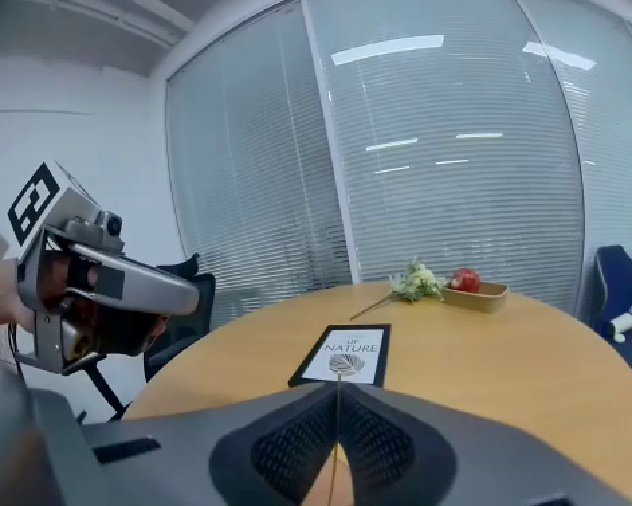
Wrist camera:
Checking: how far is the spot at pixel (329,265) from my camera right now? around 92.9 centimetres
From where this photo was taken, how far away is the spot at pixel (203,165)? around 111.1 centimetres
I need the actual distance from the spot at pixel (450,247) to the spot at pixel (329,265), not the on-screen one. around 52.6 centimetres
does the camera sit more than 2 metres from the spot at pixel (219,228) no
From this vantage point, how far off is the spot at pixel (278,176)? around 95.5 centimetres
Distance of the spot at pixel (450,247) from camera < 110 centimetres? yes
